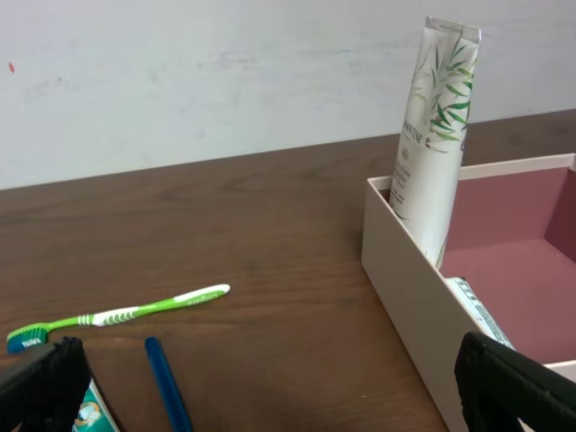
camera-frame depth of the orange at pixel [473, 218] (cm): orange not visible
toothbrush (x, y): [121, 315]
